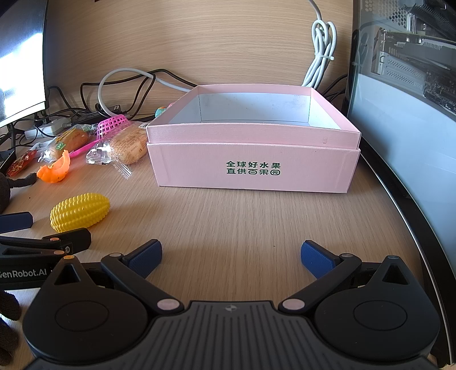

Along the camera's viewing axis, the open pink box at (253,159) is 18.4 cm out.
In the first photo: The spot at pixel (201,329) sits 4.7 cm from the camera.
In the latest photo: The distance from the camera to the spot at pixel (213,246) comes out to 15.2 cm.
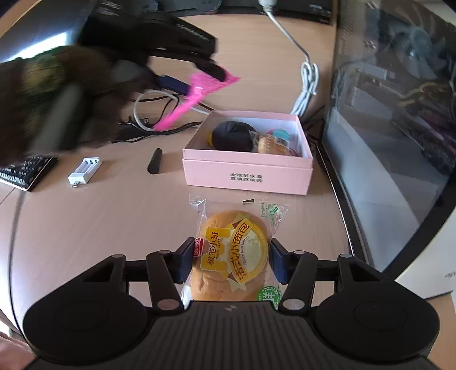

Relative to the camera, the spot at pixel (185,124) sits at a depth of 52.7 cm.
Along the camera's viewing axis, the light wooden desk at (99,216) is 28.5 cm out.
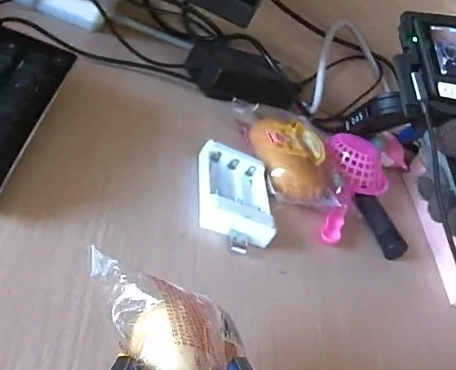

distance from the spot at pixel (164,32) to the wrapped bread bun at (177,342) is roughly 39.6 cm
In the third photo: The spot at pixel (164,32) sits 47.3 cm from the camera.
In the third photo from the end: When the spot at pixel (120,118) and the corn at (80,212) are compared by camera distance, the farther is the spot at pixel (120,118).
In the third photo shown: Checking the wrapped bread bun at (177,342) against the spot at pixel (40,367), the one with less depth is the wrapped bread bun at (177,342).
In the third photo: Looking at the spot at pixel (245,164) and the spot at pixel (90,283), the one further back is the spot at pixel (245,164).
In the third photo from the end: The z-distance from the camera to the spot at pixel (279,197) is 19.7 cm.
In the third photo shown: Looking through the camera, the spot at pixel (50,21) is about 39.8 cm away.
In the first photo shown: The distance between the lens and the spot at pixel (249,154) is 18.1 cm.
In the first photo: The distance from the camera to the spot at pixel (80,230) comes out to 12.6 cm.
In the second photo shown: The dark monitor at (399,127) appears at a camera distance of 15.8 cm.
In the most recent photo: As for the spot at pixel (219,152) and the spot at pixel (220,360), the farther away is the spot at pixel (219,152).
